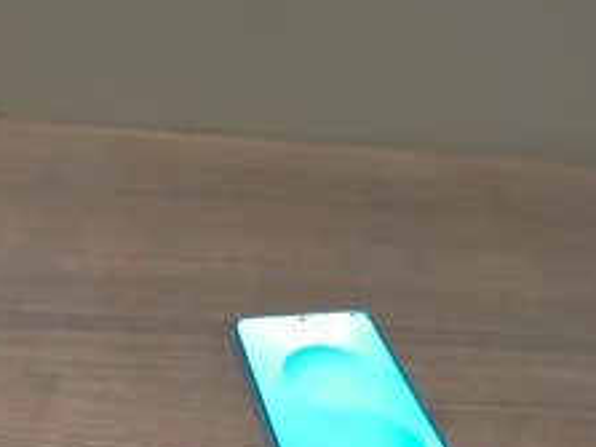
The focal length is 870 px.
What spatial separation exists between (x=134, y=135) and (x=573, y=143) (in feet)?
1.024

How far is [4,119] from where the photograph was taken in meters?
0.613

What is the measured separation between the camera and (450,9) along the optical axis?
1.939ft

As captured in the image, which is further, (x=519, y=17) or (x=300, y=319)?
(x=519, y=17)

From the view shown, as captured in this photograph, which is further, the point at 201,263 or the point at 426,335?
the point at 201,263

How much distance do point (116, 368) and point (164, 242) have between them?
117mm

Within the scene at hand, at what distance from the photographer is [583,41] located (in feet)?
1.989

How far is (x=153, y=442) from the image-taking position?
0.347 metres

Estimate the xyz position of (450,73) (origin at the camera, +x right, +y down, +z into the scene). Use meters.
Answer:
(0.102, -0.103, 0.613)

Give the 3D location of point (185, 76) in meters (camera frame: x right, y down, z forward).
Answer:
(-0.080, -0.103, 0.605)

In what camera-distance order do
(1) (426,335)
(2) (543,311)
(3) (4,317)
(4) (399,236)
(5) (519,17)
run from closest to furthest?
(3) (4,317) → (1) (426,335) → (2) (543,311) → (4) (399,236) → (5) (519,17)

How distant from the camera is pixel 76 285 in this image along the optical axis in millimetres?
440

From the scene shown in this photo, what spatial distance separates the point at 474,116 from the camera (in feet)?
2.061

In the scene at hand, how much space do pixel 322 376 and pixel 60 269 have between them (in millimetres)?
157

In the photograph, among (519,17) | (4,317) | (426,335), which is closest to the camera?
(4,317)

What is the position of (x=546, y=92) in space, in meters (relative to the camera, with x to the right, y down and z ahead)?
(0.169, -0.090, 0.622)

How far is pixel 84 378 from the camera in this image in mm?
377

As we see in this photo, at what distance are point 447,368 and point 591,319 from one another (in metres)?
0.099

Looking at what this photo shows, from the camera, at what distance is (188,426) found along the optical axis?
0.358 m

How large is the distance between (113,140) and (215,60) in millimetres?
90

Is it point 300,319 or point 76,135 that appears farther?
point 76,135

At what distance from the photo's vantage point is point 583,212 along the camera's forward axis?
0.580 meters

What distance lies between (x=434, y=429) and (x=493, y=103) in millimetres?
319
